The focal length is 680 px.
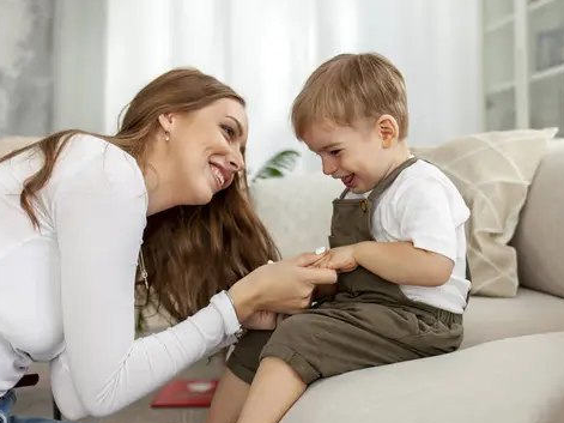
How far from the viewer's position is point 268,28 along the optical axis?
378 centimetres

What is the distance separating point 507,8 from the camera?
11.6ft

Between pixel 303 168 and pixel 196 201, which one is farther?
pixel 303 168

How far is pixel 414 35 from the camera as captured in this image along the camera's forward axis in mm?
3703

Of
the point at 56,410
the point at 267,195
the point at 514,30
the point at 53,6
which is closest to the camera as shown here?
the point at 56,410

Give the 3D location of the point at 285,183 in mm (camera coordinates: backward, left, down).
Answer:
(-2542, -13, -103)

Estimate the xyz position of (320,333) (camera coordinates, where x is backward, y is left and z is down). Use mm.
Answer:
(-1163, -66, 210)

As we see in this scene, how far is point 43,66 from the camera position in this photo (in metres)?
4.06

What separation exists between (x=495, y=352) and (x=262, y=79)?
2.87 m

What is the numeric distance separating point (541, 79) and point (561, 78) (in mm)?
142

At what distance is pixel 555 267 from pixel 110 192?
130 cm

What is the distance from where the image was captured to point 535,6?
10.7 feet

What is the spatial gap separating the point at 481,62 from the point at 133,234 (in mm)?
3055

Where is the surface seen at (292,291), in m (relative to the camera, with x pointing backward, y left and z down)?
(-1.25, -0.02, 0.15)

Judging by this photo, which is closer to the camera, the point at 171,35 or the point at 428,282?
the point at 428,282

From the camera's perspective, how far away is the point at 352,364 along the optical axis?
116 centimetres

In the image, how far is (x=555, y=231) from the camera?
1816 mm

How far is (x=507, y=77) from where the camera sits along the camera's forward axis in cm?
354

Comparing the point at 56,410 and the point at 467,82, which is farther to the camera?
the point at 467,82

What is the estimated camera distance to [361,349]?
1.18m

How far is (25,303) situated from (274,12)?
303 centimetres

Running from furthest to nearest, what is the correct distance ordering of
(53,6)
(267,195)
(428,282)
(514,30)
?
1. (53,6)
2. (514,30)
3. (267,195)
4. (428,282)

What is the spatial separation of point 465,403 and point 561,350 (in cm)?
26
